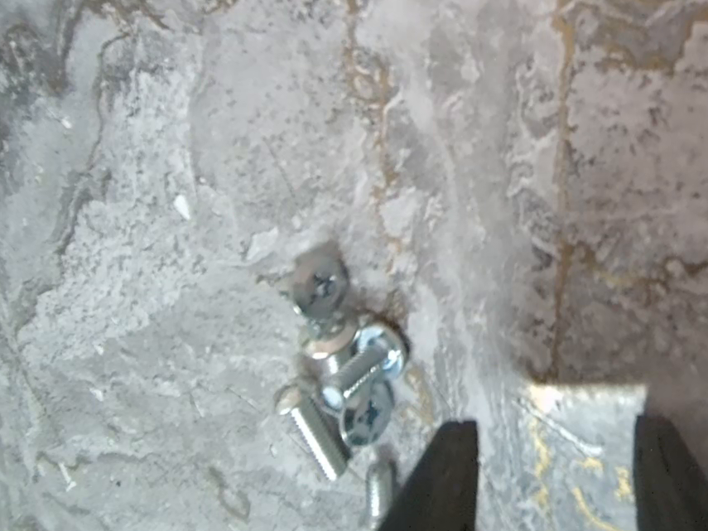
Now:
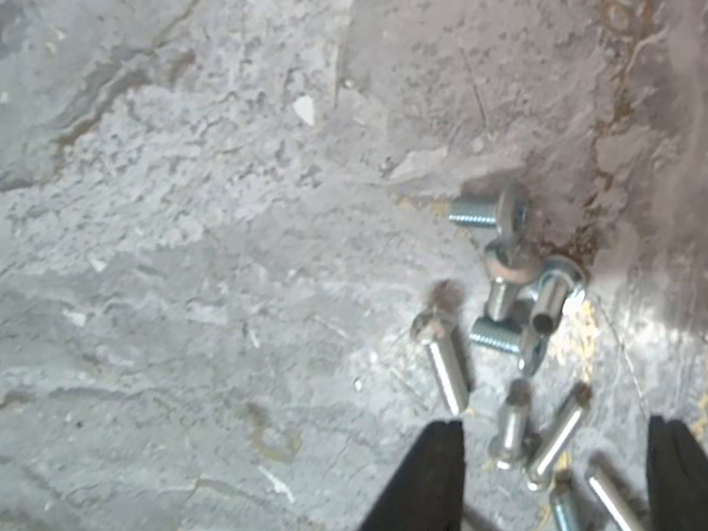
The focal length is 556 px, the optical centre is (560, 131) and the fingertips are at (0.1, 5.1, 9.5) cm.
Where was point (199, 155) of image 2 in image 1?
[132, 253]
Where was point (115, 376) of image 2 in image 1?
[129, 442]
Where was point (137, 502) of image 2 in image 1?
out of view
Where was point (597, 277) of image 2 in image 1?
[414, 341]
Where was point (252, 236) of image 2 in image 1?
[177, 319]
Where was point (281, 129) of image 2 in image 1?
[172, 225]
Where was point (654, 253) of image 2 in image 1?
[453, 313]
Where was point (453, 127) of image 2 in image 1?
[276, 209]
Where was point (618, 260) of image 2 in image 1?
[427, 323]
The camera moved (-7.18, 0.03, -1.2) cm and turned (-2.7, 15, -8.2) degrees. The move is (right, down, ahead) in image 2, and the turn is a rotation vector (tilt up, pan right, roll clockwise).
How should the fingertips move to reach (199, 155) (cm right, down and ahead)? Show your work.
Match in image 1: (132, 253)
Lens distortion: small
Without the rotation = (132, 253) rotated by (2.7, -15, 8.2) degrees = (-178, 166)
Disparity in x = -178 - 199 = -377 px
Pixels from centre = -178 - 560 = -738 px
Depth = (focal length * move right - pixels from centre * move ahead) / disparity = (556 * (-7.18) - (-738) * (-1.2)) / (-377) = (-3992.08 - 885.6) / (-377) = -4877.68 / (-377) = 12.9 cm
Right of the camera = (x - centre x) * depth / focal length = (199 - 560) * 12.9 / 556 = -8.4 cm
Down from the camera = (y - centre y) * depth / focal length = (155 - 131) * 12.9 / 556 = 0.6 cm
Offset = (right, down, depth) - fingertips = (-8.4, 0.6, 12.9) - (0.1, 5.1, 9.5) = (-8.5, -4.5, 3.4) cm
Between the fingers? no
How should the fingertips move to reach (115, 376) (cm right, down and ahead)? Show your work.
Match in image 1: (129, 442)
Lens distortion: small
Without the rotation = (129, 442) rotated by (2.7, -15, 8.2) degrees = (-210, 405)
Disparity in x = -210 - 115 = -325 px
Pixels from centre = -210 - 560 = -770 px
Depth = (focal length * move right - pixels from centre * move ahead) / disparity = (556 * (-7.18) - (-770) * (-1.2)) / (-325) = (-3992.08 - 924) / (-325) = -4916.08 / (-325) = 15.1 cm
Right of the camera: about -12.1 cm
Down from the camera: about 6.2 cm
Offset = (right, down, depth) - fingertips = (-12.1, 6.2, 15.1) - (0.1, 5.1, 9.5) = (-12.2, 1.1, 5.6) cm
Between the fingers? no
